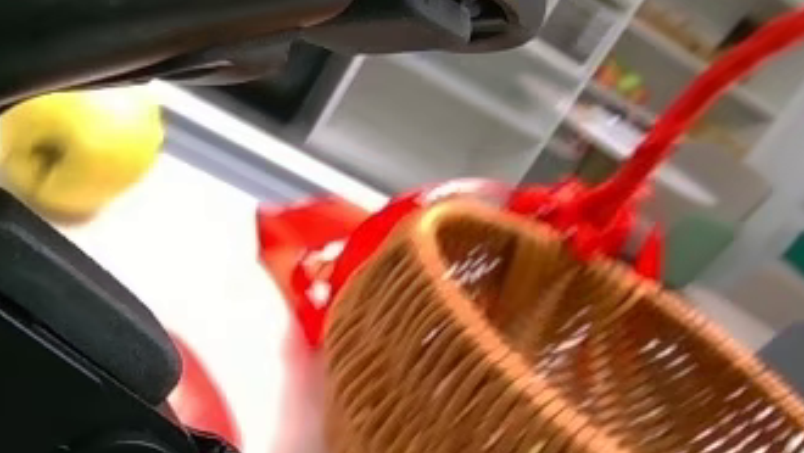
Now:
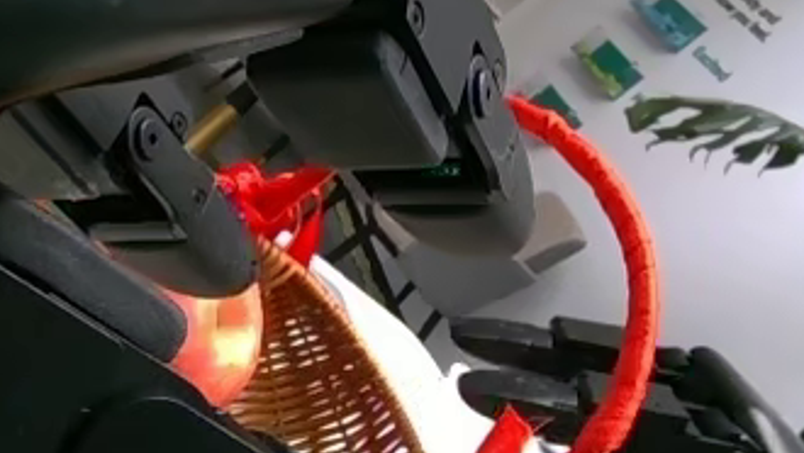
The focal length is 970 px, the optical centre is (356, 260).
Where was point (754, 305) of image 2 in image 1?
out of view
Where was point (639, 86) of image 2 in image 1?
out of view
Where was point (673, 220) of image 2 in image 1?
out of view
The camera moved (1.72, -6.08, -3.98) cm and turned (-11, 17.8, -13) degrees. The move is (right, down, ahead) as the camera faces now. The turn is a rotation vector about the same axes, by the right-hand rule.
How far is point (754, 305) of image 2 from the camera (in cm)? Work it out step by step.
Same point in image 1: out of view, so can't triangulate
Depth ≈ 291.6 cm
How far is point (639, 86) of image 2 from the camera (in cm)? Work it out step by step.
Same point in image 1: out of view, so can't triangulate
Depth ≈ 363.3 cm
